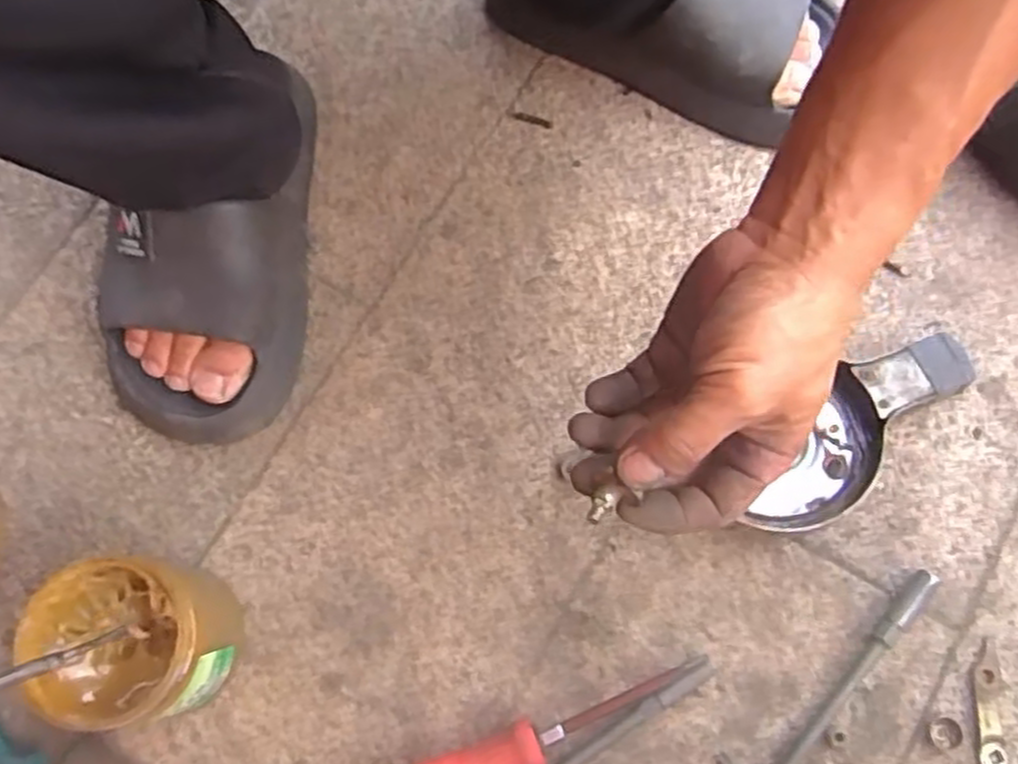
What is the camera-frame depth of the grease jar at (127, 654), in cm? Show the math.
Edge pixels: (12, 640), (243, 640)
Actual span across the line of sight ≈ 12.2 cm
Span in pixels = 243 − 12 = 231 px
Focal length ≈ 790 px
Depth = focal length × actual span / span in pixels = 790 × 12.2 / 231 = 41.7 cm
